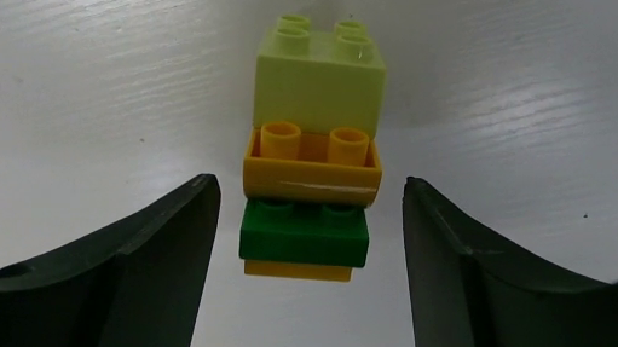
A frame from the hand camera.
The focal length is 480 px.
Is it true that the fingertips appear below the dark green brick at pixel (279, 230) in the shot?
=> no
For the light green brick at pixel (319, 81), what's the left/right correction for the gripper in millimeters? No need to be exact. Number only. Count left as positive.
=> -6
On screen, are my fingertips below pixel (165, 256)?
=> no
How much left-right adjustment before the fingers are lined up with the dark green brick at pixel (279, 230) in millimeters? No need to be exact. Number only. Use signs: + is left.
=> +4
